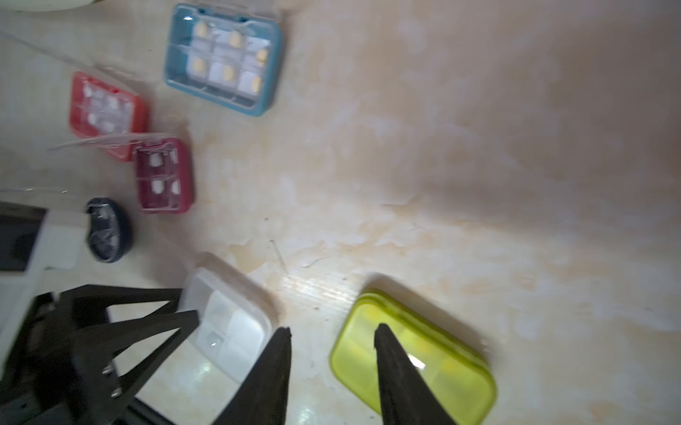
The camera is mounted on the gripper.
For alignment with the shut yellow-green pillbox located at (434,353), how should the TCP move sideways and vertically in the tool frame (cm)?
right: 6.5, down: 6.2

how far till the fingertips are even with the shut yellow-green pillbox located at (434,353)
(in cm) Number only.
3.8

